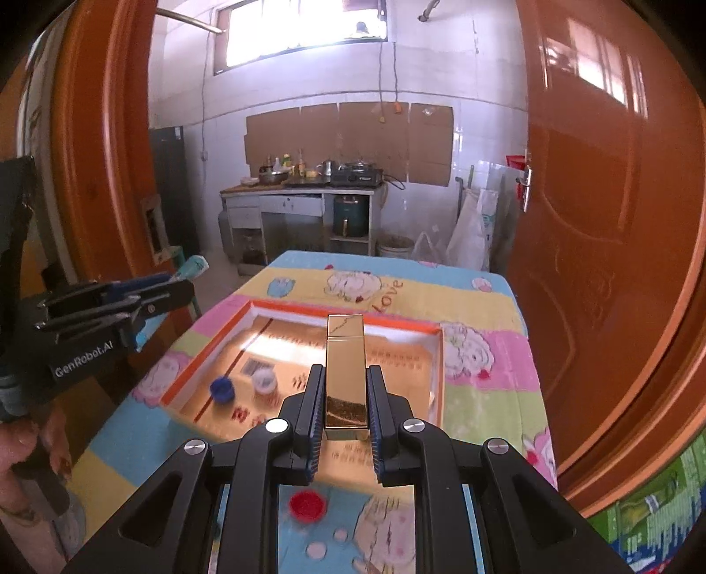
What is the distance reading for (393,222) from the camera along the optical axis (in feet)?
6.955

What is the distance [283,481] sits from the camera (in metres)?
0.063

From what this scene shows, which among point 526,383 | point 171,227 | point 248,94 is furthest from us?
point 171,227

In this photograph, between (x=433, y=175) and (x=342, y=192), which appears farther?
(x=433, y=175)

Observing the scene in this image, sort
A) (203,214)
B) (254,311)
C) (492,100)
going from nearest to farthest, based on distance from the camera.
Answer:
(254,311) → (492,100) → (203,214)

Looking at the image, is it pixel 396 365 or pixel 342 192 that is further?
pixel 342 192

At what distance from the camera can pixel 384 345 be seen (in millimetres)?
371

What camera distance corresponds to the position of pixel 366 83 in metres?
1.616

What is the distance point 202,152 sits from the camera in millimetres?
2228

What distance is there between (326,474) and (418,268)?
470 mm

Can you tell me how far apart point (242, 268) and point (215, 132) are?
1.475m

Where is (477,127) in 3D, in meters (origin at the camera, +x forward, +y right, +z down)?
(1.585, 0.986, -1.331)

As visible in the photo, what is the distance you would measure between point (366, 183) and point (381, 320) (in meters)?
1.433

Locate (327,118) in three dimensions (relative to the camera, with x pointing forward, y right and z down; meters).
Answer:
(1.849, -0.169, -1.495)

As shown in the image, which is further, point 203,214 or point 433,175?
point 203,214

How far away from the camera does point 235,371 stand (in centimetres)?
32.7

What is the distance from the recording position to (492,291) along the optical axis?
19.87 inches

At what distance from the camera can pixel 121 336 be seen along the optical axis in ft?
0.294

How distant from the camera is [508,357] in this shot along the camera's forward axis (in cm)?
34.3

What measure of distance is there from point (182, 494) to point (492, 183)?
2.315 meters

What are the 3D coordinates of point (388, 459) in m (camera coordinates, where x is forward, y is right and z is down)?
(0.066, 0.011, 0.044)

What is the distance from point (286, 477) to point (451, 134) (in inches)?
88.19

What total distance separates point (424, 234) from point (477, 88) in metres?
1.381
